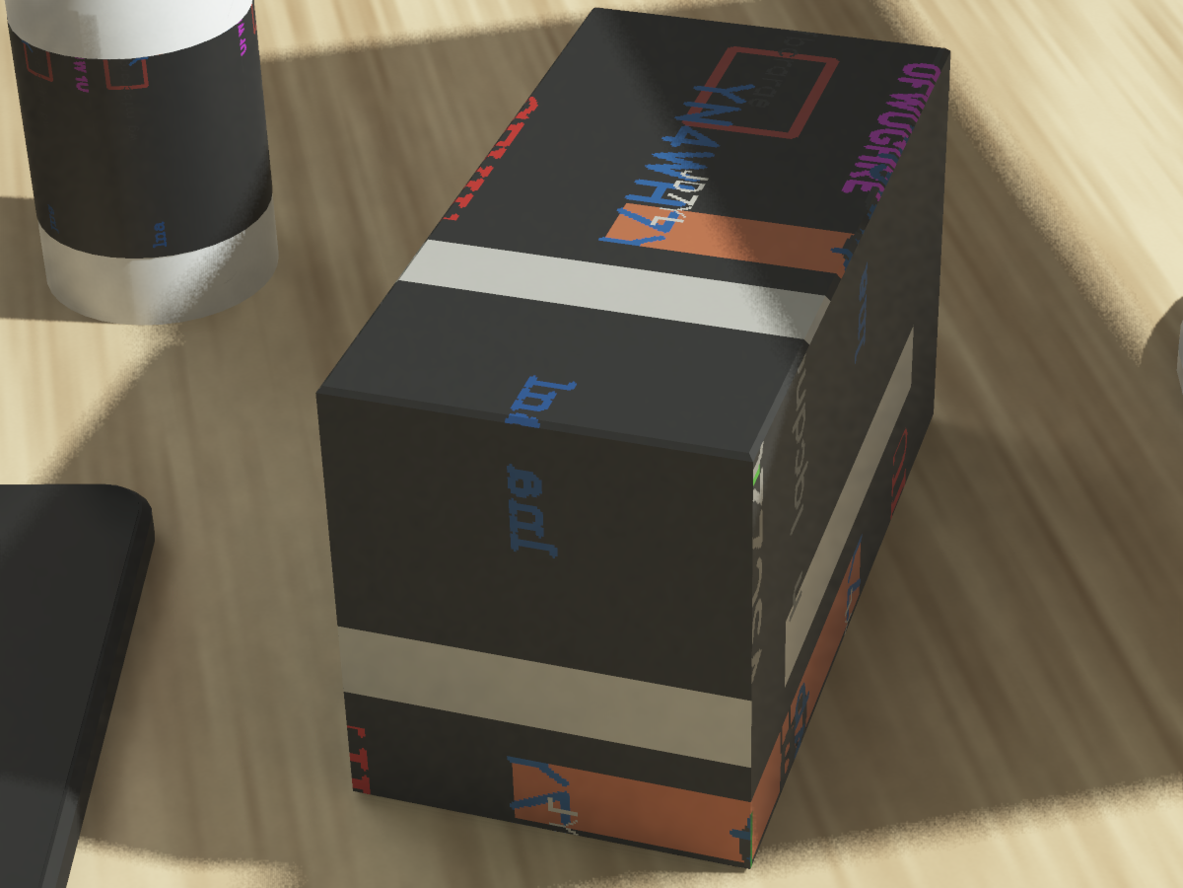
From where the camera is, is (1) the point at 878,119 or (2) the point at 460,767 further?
(1) the point at 878,119

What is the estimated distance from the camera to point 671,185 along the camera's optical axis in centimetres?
45.4

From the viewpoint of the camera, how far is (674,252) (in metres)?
0.437

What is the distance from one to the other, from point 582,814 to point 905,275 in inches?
4.27

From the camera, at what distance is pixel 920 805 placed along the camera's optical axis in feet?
1.460

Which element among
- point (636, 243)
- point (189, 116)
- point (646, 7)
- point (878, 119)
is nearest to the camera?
point (636, 243)

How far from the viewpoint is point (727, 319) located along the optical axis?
42.1 cm

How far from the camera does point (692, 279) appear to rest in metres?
0.430

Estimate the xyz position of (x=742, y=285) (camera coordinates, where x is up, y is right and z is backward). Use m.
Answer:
(0.023, 0.022, -0.429)

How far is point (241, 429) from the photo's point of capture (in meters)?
0.535

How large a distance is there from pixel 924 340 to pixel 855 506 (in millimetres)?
51

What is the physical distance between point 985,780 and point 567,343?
0.098 metres

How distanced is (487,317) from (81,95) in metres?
0.148

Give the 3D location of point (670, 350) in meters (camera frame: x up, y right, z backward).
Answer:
(0.013, 0.011, -0.414)

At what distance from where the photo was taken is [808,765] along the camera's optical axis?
1.488ft

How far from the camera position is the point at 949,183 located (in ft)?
1.985

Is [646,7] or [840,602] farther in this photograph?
[646,7]

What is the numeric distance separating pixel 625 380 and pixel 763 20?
27.9 cm

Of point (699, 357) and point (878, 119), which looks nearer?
point (699, 357)

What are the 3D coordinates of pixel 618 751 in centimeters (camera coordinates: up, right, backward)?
(-4.5, 0.4, -42.8)

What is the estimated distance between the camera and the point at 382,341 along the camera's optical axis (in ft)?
1.372

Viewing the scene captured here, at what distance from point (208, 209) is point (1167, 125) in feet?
0.683

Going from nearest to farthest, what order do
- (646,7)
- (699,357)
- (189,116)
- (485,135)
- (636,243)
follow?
1. (699,357)
2. (636,243)
3. (189,116)
4. (485,135)
5. (646,7)
